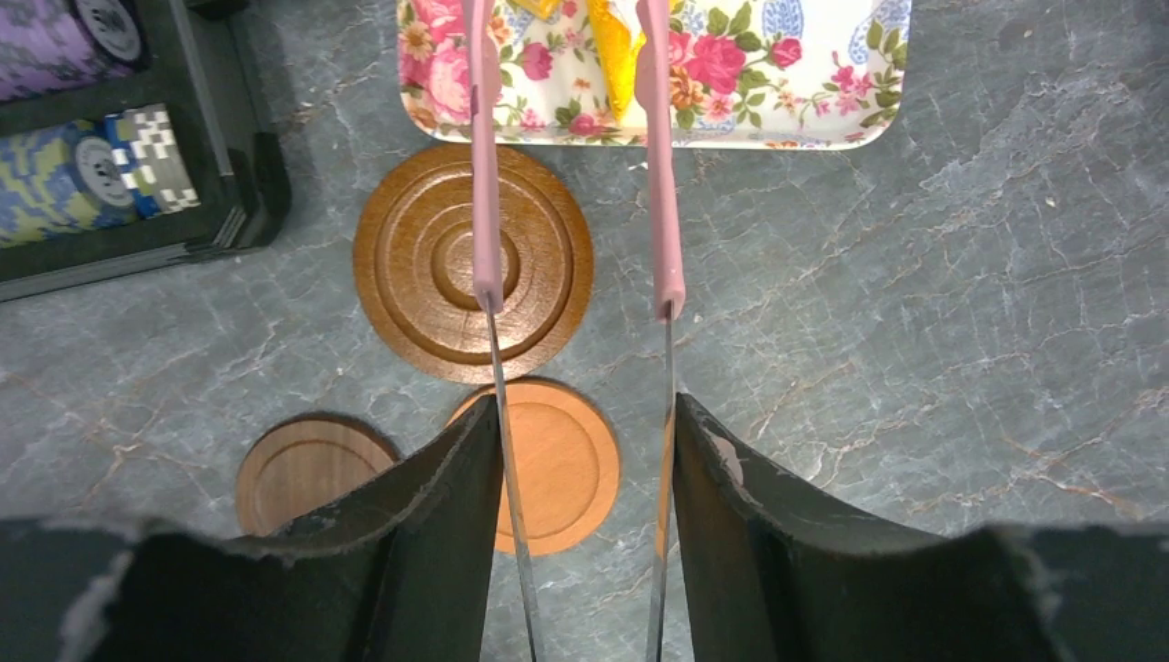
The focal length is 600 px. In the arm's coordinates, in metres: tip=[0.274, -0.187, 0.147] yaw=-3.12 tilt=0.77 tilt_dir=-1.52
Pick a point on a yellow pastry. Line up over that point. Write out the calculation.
Yellow pastry: pixel (616, 55)
Where the gripper would land: (596, 340)
Offset right in the picture ≈ 0.009 m
Offset up in the picture ≈ 0.125 m
Picture right, in the arm's axes = (cos(yaw), sin(yaw)) = (cos(-3.12), sin(-3.12)) = (-1.000, -0.022)
Picture up, in the arm's axes = (-sin(yaw), cos(yaw)) = (0.022, -1.000)
Move = offset right × picture right + offset up × picture up = 0.009 × (-1.000, -0.022) + 0.125 × (0.022, -1.000) = (-0.006, -0.125) m
New position = tip + move = (0.274, -0.187) + (-0.006, -0.125) = (0.268, -0.312) m
Distance to move = √((-0.006)² + (-0.125)²) = 0.125 m
Lined up to begin with (within 0.02 m)? 0.125 ≥ 0.02, so no
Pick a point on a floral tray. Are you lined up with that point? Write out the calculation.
Floral tray: pixel (855, 116)
Where the gripper would land: (596, 340)
Offset right in the picture ≈ 0.114 m
Offset up in the picture ≈ 0.101 m
Picture right, in the arm's axes = (cos(yaw), sin(yaw)) = (cos(-3.12), sin(-3.12)) = (-1.000, -0.022)
Picture up, in the arm's axes = (-sin(yaw), cos(yaw)) = (0.022, -1.000)
Move = offset right × picture right + offset up × picture up = 0.114 × (-1.000, -0.022) + 0.101 × (0.022, -1.000) = (-0.112, -0.104) m
New position = tip + move = (0.274, -0.187) + (-0.112, -0.104) = (0.162, -0.291) m
Distance to move = √((-0.112)² + (-0.104)²) = 0.153 m
Lined up (within 0.02 m)? 0.153 ≥ 0.02, so no
